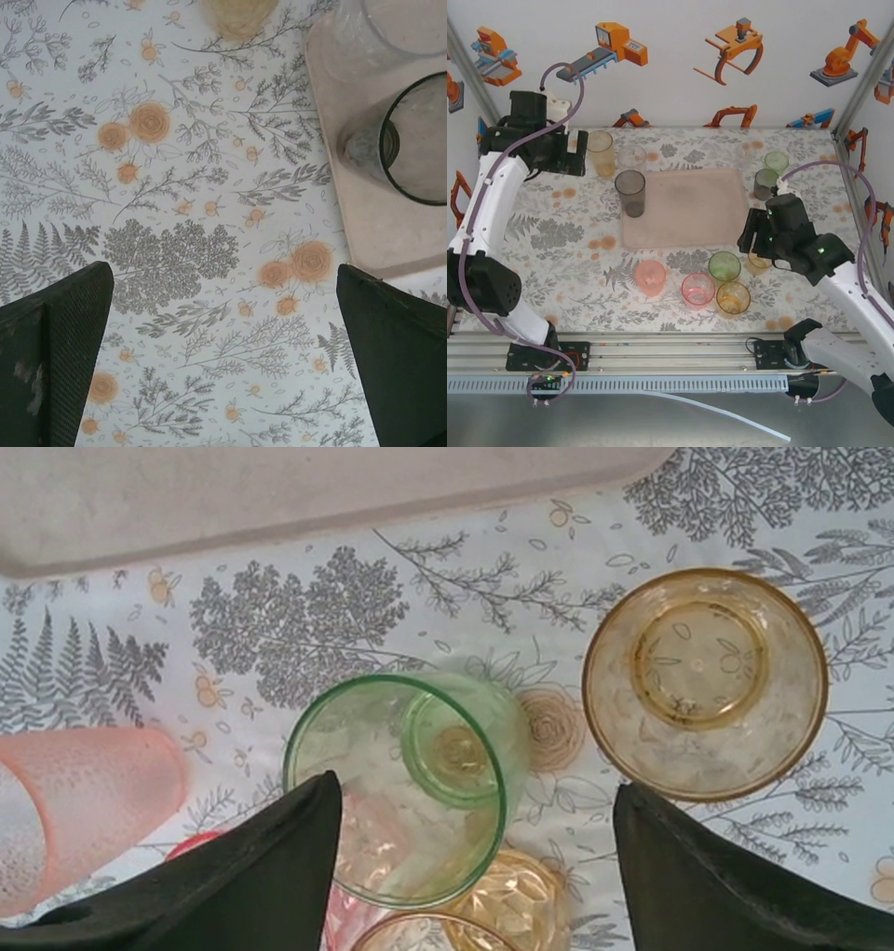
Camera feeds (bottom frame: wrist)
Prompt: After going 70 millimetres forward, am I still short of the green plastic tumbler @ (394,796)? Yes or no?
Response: Yes.

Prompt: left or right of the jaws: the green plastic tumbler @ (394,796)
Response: Left.

